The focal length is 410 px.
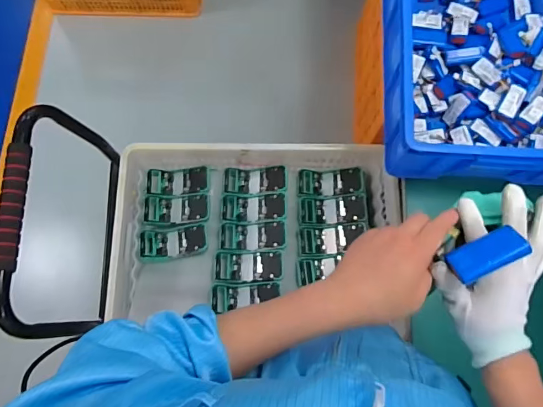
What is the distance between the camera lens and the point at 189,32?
6.724 feet

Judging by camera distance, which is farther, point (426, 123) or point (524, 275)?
point (426, 123)

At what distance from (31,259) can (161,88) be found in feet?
3.384

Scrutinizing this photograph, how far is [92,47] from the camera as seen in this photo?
184.6 centimetres

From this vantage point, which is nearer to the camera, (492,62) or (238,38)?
(492,62)

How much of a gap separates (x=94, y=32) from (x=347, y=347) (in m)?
1.894

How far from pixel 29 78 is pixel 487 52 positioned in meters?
1.703

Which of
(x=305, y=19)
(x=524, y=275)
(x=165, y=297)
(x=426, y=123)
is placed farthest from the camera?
(x=305, y=19)

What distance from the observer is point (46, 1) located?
1769mm

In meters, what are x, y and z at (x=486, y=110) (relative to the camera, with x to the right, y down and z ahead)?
(0.400, -0.173, 0.764)

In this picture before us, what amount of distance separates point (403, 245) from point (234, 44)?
1946mm

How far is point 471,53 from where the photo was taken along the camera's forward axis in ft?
2.688

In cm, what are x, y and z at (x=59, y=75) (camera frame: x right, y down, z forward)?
(-92.0, -55.5, 178.0)

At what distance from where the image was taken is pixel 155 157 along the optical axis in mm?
1103

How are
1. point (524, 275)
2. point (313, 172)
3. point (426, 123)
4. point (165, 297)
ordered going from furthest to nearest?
point (313, 172), point (165, 297), point (426, 123), point (524, 275)

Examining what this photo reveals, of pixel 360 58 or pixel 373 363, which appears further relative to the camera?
pixel 360 58

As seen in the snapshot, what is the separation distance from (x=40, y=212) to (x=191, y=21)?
1.178m

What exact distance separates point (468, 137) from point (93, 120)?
165.6cm

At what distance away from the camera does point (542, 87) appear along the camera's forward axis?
773 millimetres

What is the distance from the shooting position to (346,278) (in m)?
0.377

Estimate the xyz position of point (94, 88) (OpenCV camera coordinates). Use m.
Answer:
(-0.810, -0.529, 1.881)

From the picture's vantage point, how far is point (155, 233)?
42.17 inches

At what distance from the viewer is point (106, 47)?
6.186 ft
